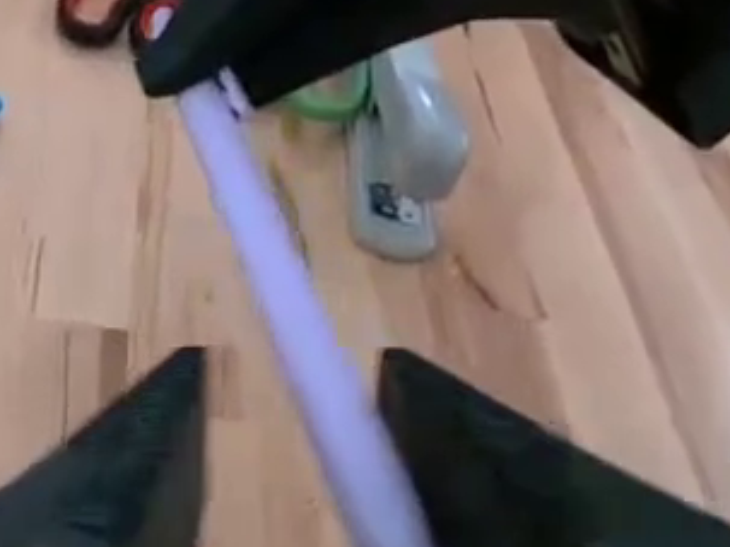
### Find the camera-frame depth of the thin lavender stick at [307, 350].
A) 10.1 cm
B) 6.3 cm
A)

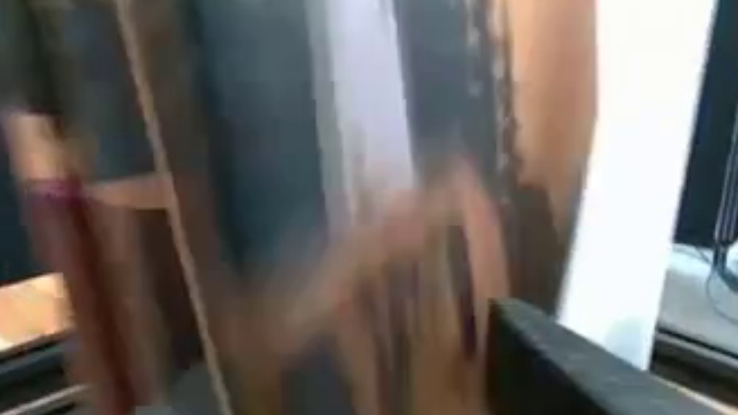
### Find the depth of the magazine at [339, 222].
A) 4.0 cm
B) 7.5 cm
B)

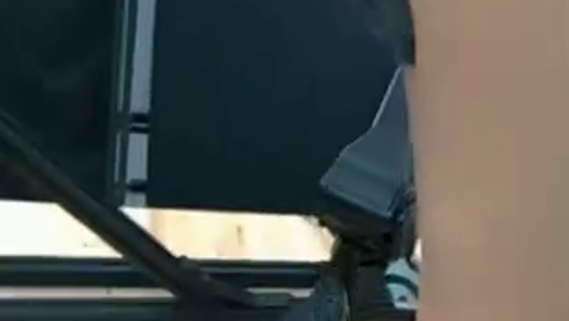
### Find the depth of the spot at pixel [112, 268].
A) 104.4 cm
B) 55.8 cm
B)

